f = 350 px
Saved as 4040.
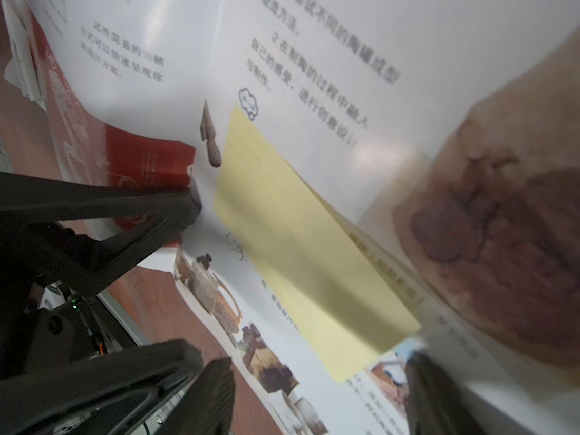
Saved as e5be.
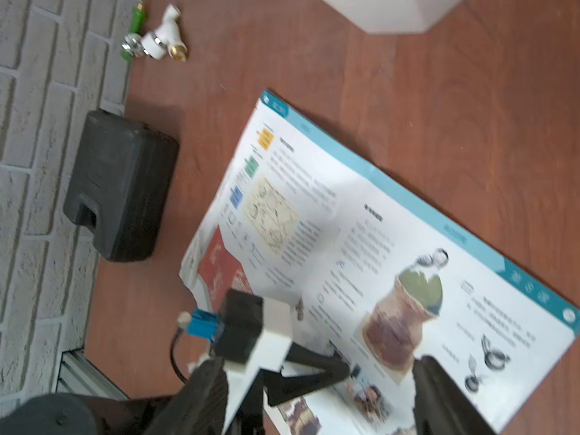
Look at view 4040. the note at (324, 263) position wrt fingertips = 0 centimeters left, 2 centimeters up and 2 centimeters forward
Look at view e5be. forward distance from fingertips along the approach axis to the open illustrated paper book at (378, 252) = 20 centimeters
